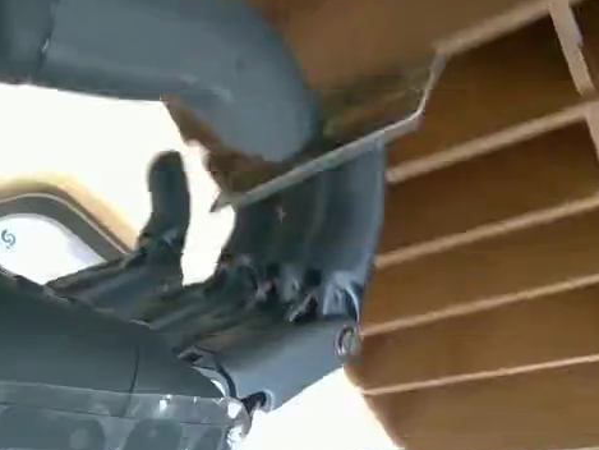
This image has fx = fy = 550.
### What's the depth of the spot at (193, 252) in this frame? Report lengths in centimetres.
36.7 centimetres

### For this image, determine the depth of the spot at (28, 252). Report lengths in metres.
0.350 metres

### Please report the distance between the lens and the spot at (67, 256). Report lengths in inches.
13.9 inches

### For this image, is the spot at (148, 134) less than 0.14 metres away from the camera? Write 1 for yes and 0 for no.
0

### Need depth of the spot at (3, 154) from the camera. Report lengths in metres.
0.309 metres

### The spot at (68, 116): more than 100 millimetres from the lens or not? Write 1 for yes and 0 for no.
1

